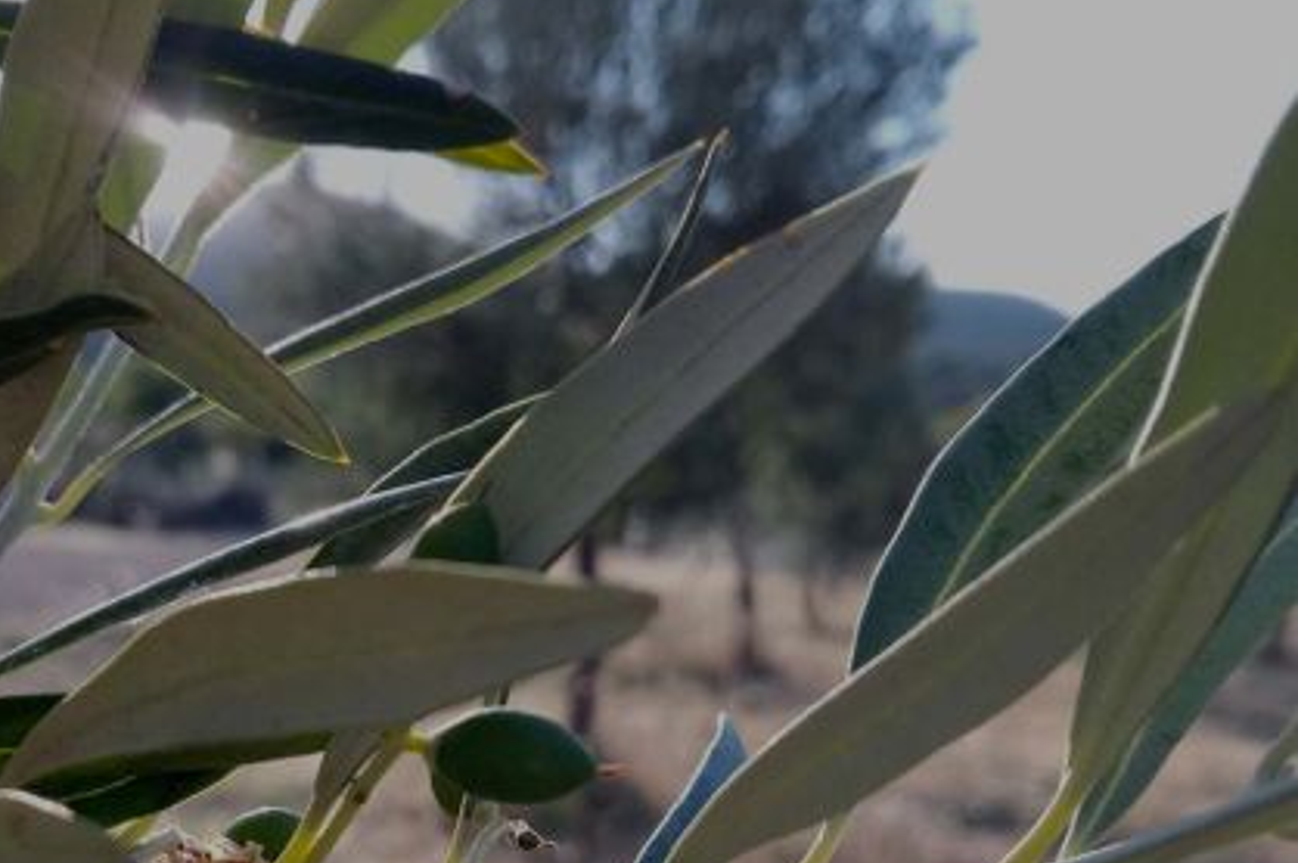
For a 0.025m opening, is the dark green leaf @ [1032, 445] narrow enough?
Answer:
yes
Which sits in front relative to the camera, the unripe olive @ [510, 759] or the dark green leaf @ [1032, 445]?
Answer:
the unripe olive
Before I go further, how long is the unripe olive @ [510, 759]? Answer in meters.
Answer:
0.013m
